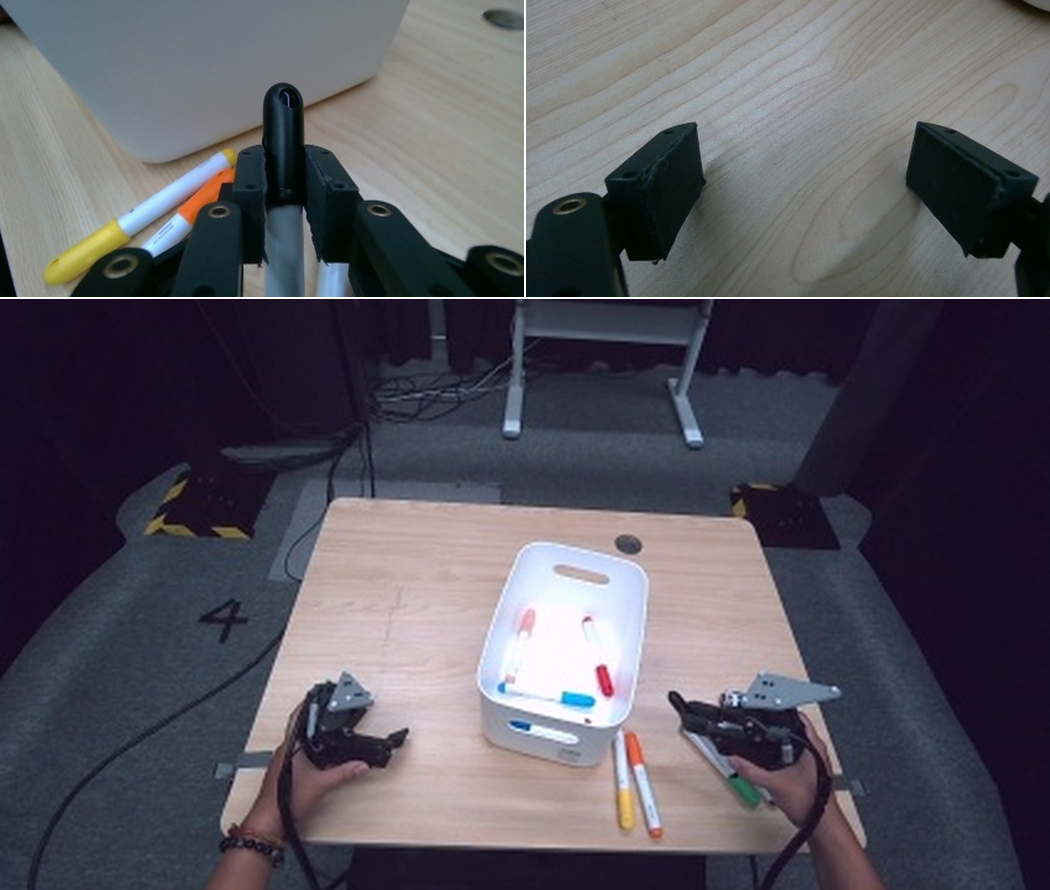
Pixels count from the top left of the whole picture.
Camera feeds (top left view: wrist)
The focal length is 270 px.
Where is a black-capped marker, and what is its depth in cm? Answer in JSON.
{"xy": [283, 132], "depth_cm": 10.2}
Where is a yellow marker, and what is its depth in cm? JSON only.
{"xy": [138, 221], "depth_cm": 17.0}
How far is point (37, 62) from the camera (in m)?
0.300
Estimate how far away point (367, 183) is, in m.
0.193
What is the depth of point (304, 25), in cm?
16.1
